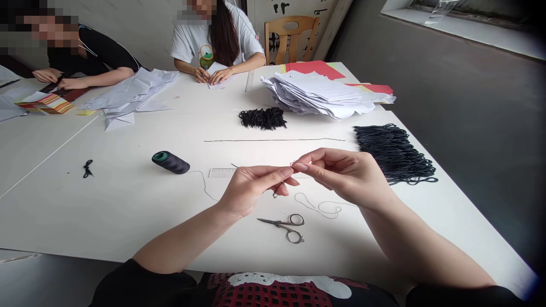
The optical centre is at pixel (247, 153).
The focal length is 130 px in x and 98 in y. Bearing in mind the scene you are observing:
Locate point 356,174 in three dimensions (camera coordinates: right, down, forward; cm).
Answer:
(12.0, 3.0, 14.8)

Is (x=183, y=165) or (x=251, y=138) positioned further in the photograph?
(x=251, y=138)

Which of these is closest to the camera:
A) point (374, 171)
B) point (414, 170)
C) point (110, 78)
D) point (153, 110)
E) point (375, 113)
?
point (374, 171)

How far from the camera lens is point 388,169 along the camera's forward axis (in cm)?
35.3

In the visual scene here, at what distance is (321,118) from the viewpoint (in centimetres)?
49.6

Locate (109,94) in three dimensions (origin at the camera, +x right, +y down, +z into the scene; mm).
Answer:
(-752, -429, 731)

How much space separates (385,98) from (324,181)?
64.6 cm

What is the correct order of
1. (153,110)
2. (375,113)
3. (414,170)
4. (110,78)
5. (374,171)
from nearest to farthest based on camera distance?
(374,171), (414,170), (375,113), (153,110), (110,78)

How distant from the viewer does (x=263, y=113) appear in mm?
505

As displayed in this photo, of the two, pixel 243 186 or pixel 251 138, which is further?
pixel 251 138

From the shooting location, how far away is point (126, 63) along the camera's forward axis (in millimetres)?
926

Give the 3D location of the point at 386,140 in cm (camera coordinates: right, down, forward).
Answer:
(40.9, -5.3, 39.6)

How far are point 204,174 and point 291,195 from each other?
25.3 centimetres

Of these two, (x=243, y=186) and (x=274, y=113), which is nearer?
(x=243, y=186)

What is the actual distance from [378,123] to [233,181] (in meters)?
0.578

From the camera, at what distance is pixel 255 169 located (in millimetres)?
196

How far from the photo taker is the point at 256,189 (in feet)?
0.547

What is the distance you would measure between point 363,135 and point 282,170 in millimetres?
415

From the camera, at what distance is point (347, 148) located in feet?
1.348

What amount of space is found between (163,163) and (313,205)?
385 mm

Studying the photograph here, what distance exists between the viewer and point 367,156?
0.496 feet

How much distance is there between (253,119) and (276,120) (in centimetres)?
8.3

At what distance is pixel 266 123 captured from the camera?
471 mm
